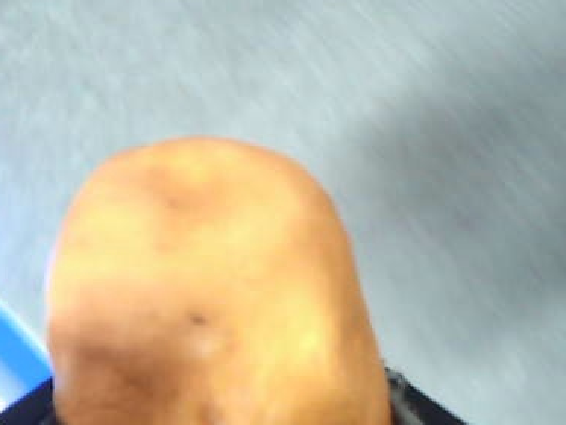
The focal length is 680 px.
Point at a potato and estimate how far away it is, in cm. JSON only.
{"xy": [220, 387], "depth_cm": 8.9}
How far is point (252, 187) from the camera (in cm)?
10.2
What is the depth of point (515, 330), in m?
0.24
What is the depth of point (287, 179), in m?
0.11
